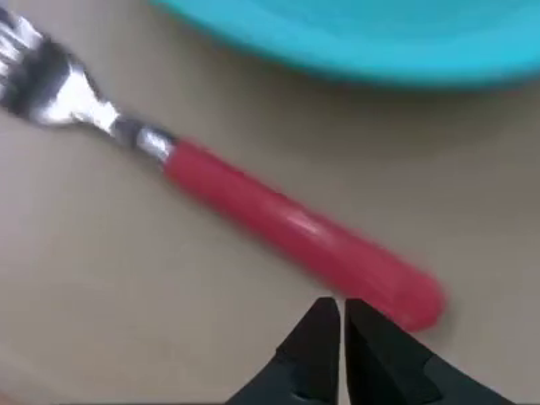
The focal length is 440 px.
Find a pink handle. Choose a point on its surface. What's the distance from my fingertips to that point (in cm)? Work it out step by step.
Where the fingertips would meet: pixel (351, 321), depth ≈ 11.0 cm
Pink handle: pixel (351, 263), depth ≈ 13.9 cm
Forward = object depth − fingertip depth = 13.9 − 11.0 = 2.9 cm
Right of the fingertips ≈ 0.3 cm
Down from the fingertips ≈ -1.3 cm
Total distance = √(forward² + right² + down²) = √(2.9² + 0.3² + (-1.3)²) = 3.2 cm
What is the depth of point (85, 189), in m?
0.139
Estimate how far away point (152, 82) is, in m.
0.144
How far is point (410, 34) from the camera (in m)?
0.143
